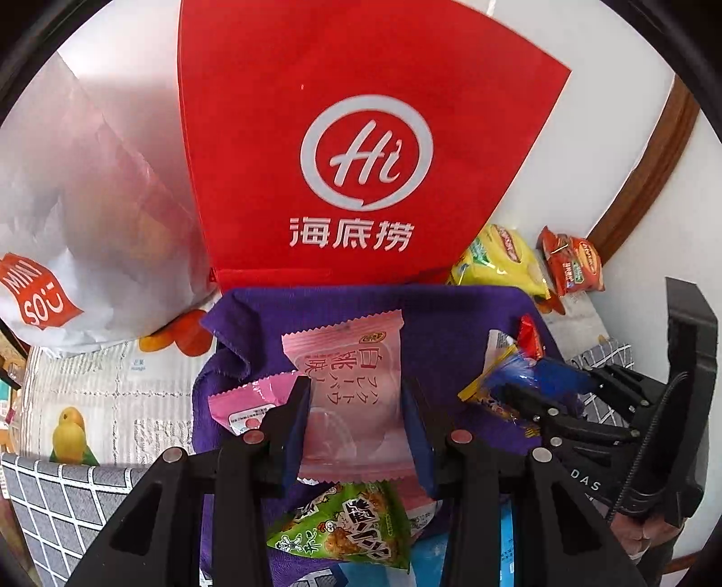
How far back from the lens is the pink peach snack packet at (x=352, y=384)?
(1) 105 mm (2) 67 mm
(1)
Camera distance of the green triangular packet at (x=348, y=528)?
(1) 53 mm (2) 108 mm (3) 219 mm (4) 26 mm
(2)
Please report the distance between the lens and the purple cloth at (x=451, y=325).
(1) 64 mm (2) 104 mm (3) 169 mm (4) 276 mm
(4)
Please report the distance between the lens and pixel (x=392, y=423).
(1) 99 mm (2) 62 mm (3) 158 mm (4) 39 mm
(1)
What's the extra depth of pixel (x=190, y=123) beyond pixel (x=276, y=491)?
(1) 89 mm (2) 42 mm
(2)
